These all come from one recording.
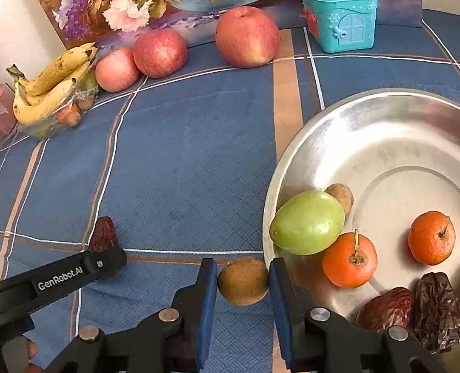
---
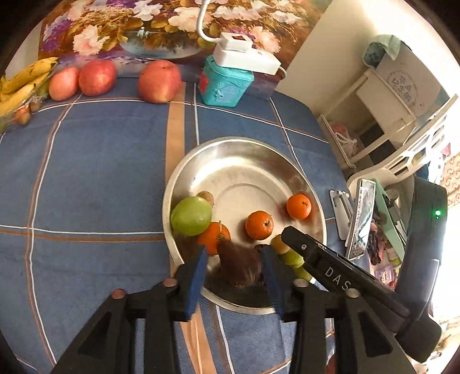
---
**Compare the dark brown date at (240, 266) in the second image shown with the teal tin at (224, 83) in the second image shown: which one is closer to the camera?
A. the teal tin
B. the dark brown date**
B.

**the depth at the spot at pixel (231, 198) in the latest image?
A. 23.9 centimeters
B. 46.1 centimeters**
A.

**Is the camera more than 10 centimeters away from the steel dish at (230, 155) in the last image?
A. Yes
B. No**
A.

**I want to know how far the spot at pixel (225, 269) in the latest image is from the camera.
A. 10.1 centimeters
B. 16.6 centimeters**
B.

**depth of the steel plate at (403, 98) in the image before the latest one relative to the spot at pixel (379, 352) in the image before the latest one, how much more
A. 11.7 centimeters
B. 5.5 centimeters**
A.

